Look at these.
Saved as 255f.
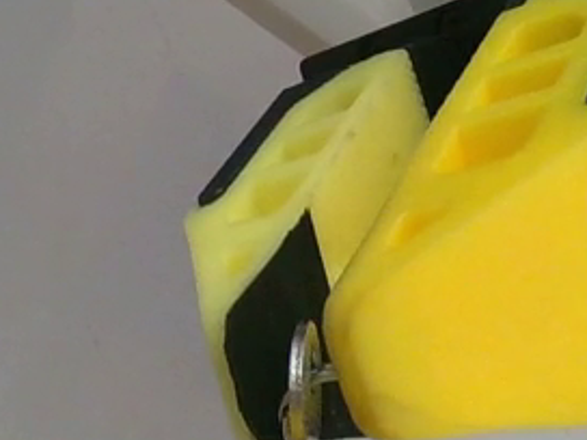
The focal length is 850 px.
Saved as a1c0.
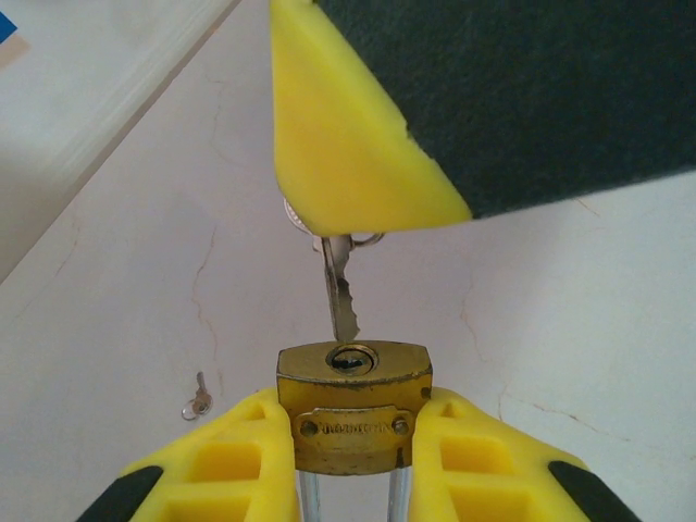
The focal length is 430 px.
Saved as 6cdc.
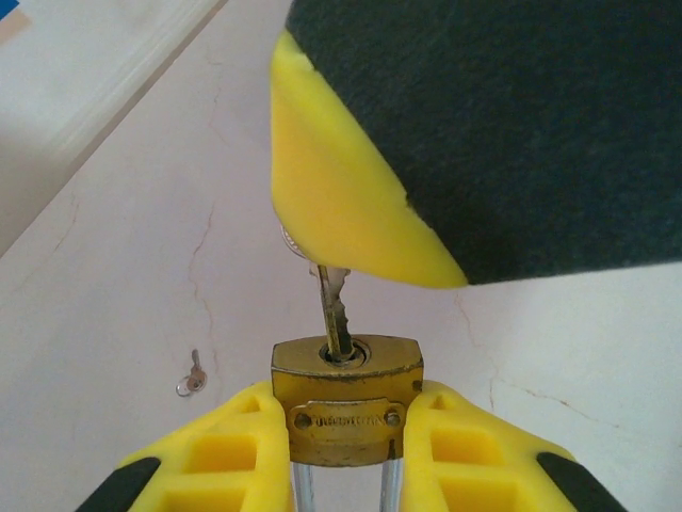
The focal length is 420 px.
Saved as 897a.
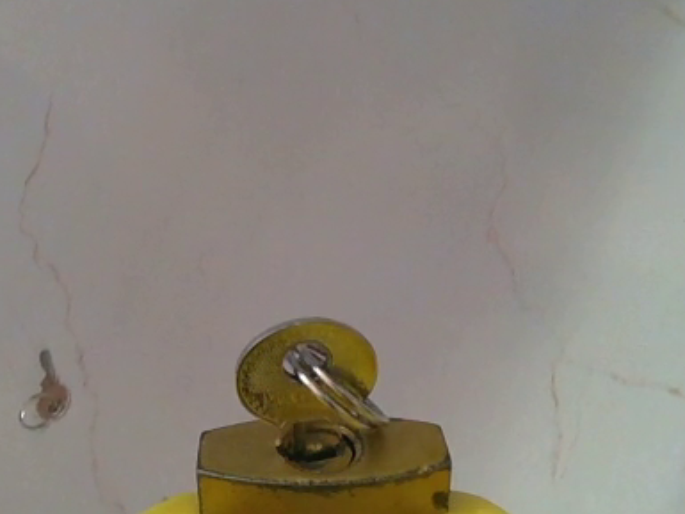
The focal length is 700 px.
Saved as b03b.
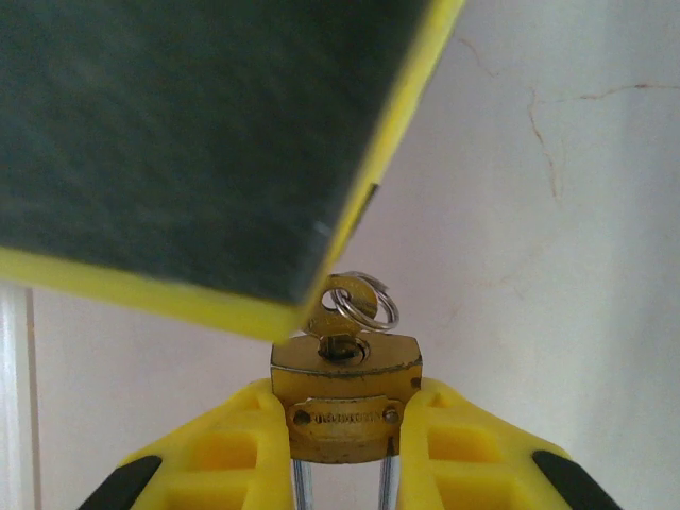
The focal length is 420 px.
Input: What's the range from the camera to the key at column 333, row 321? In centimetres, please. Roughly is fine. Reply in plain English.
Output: Maybe 9 cm.
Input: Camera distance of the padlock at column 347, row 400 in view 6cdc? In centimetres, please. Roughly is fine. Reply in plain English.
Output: Approximately 8 cm.
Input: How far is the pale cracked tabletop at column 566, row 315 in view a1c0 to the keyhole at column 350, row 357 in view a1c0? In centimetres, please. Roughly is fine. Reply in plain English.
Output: The distance is about 19 cm.
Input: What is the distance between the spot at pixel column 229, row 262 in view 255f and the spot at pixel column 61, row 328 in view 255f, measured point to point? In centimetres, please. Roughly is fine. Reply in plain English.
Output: Looks like 28 cm.
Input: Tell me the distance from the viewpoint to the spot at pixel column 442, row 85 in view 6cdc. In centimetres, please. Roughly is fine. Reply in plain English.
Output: Estimated at 4 cm.
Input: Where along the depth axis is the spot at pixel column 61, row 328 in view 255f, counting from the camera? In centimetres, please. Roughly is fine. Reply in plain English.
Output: 36 cm.
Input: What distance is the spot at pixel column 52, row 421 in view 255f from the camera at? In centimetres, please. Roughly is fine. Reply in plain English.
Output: Depth: 32 cm.
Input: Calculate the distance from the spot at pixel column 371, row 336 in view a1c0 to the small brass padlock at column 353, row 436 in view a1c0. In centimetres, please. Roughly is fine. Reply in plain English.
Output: I'd say 19 cm.
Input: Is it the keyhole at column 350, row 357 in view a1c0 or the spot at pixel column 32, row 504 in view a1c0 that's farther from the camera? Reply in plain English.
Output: The farther one is the spot at pixel column 32, row 504 in view a1c0.
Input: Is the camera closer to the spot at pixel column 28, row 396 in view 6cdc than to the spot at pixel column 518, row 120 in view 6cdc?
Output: no
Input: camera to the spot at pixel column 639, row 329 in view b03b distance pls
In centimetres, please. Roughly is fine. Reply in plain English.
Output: The camera is 15 cm from the spot at pixel column 639, row 329 in view b03b.
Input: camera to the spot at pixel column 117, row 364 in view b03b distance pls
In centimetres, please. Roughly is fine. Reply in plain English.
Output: About 35 cm from the camera.
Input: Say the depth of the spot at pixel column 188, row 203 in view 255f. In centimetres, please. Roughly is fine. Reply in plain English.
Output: It's about 46 cm away.
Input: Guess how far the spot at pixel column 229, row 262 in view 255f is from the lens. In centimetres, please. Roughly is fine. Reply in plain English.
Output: I'd estimate 10 cm.
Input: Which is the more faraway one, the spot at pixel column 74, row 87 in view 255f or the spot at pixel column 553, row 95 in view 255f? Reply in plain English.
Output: The farther one is the spot at pixel column 74, row 87 in view 255f.
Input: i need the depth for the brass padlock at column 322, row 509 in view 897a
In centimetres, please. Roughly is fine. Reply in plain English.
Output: Close to 8 cm.
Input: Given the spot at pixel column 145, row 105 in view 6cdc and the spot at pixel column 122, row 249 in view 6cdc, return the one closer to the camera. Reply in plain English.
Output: The spot at pixel column 122, row 249 in view 6cdc is nearer the lens.
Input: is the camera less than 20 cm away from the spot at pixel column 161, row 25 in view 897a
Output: no
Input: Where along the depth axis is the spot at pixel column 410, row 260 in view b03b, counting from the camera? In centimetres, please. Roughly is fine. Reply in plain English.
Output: Roughly 19 cm from the viewpoint.
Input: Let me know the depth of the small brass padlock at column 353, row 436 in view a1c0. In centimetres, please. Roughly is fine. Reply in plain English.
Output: It's about 8 cm away.
